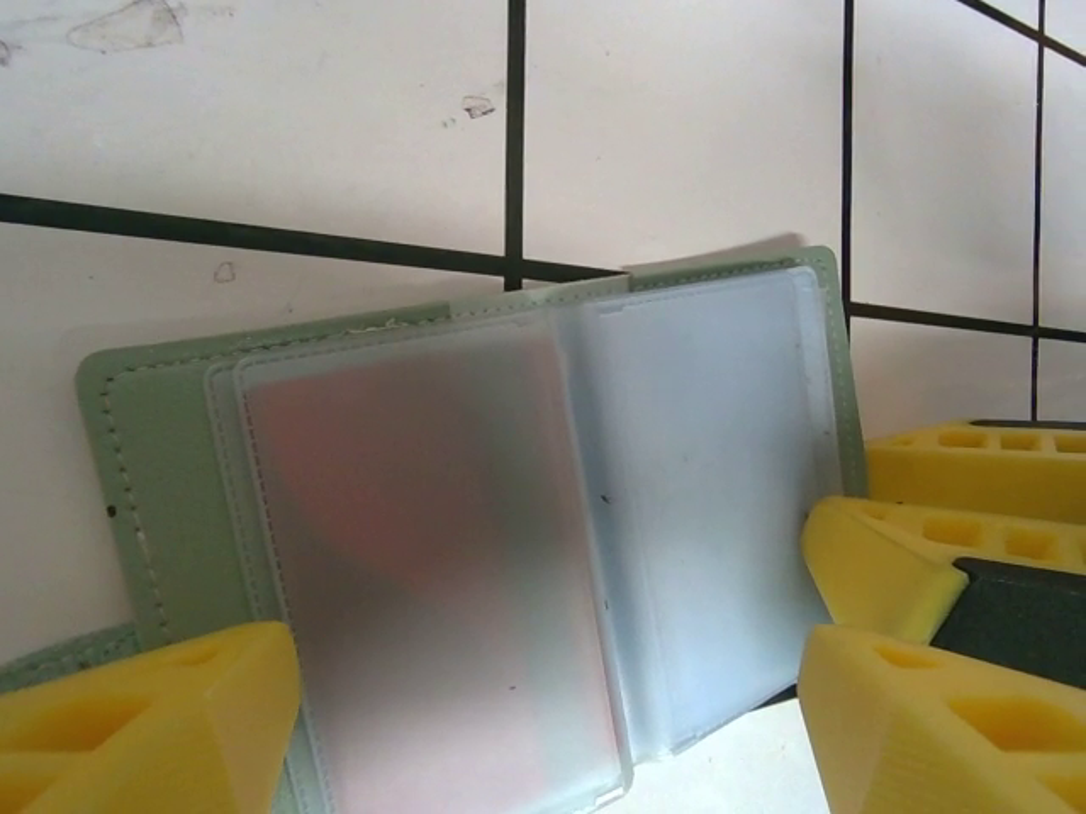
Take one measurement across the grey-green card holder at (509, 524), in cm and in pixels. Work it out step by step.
Actual size ~ 13.8 cm
Opposite edges: (137, 612), (807, 513)
Size in the image = sqrt((807 - 137)**2 + (612 - 513)**2) = 677 px
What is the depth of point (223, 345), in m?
0.105
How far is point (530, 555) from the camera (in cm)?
12.5
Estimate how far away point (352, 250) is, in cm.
11.7
